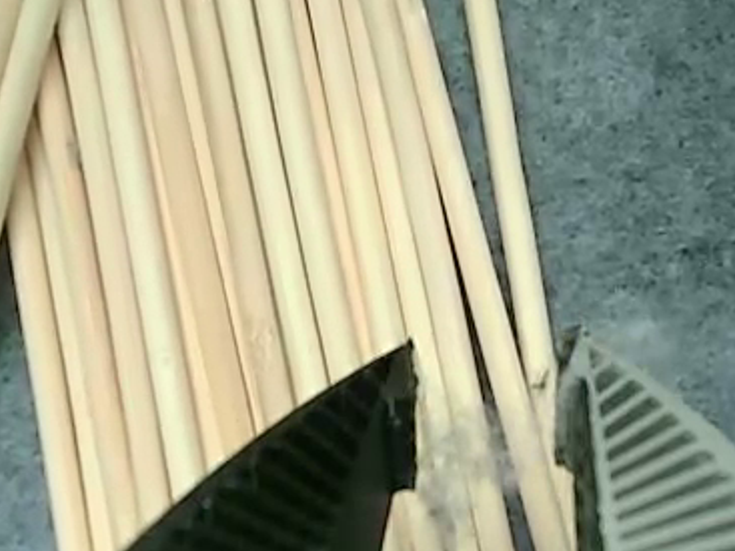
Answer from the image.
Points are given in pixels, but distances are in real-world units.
How far is it from the spot at pixel x=291, y=177 over to the spot at pixel x=549, y=209?
Answer: Approximately 4.3 cm.
What's the distance to the spot at pixel x=291, y=177 from the camera position?
Answer: Looks like 14.6 cm.
How far away from the viewer does the spot at pixel x=549, y=209 sit?
Answer: It's 15.0 cm away.
Give the depth of the spot at pixel x=77, y=221 relative to the camera.
Answer: The spot at pixel x=77, y=221 sits about 15.1 cm away.
how far away is the spot at pixel x=393, y=235 from the camera in this shot
Answer: Estimated at 14.7 cm.
Now find how far the spot at pixel x=59, y=411 is from the spot at pixel x=77, y=221.
Answer: Close to 3.1 cm.
